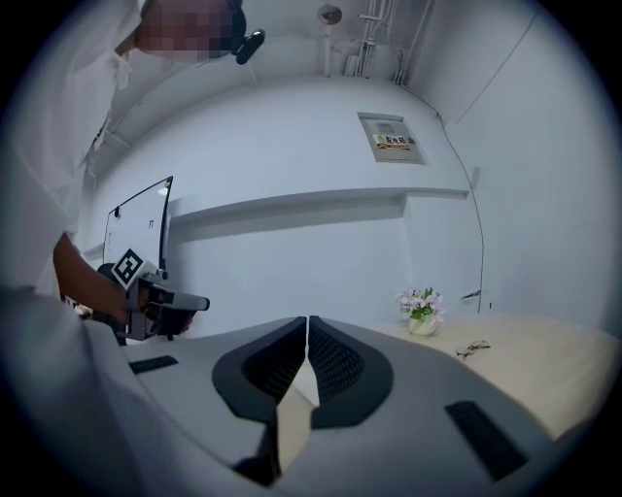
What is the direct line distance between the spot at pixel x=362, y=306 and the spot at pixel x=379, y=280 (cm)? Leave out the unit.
21.3
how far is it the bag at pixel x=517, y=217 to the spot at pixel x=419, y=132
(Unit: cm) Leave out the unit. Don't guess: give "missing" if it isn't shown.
missing
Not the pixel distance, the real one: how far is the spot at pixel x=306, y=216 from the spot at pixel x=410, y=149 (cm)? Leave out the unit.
104.2
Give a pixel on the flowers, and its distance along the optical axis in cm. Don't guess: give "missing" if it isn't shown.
x=421, y=311, 42.6 cm
